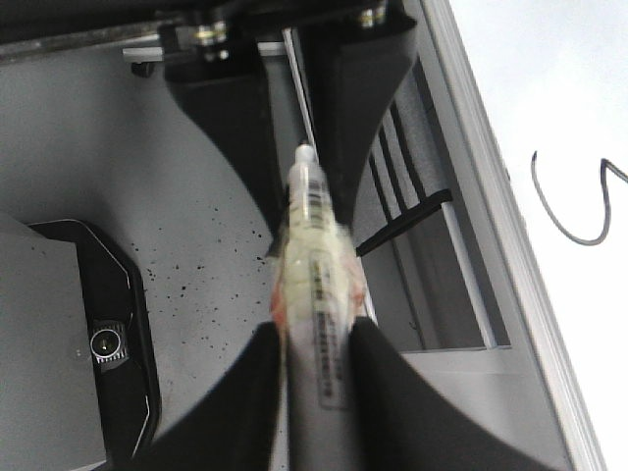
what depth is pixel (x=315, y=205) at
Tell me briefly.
About 13.7 centimeters from the camera.

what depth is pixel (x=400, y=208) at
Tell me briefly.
About 51.6 centimeters from the camera.

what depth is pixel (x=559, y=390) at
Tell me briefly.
About 30.2 centimeters from the camera.

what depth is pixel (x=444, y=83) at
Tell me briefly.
About 36.6 centimeters from the camera.

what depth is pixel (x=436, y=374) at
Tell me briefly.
About 52.2 centimeters from the camera.

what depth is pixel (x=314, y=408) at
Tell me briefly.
About 8.8 centimeters from the camera.

